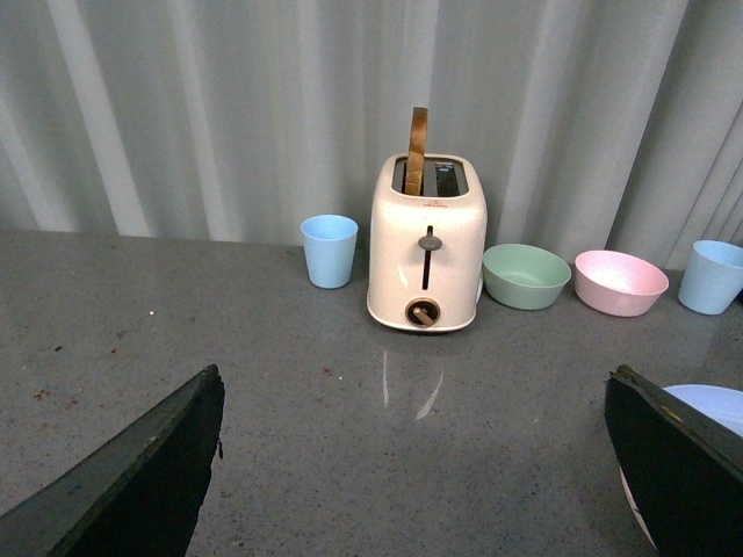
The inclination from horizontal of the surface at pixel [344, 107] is 87 degrees.
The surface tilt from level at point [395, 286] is 90 degrees.
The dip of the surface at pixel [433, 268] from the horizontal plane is 88 degrees.
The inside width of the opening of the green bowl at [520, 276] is 5 inches.
